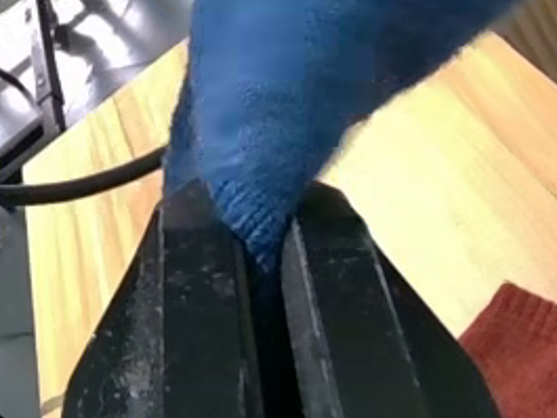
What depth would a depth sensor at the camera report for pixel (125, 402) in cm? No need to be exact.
6

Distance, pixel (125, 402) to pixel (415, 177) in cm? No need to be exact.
34

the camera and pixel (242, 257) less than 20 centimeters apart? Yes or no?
Yes.

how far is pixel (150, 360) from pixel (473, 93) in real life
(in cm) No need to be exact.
36

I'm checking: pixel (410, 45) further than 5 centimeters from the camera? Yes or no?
Yes.

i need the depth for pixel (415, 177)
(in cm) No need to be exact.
39

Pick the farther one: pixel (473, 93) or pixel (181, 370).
pixel (473, 93)

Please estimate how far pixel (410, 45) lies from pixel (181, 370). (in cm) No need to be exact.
4

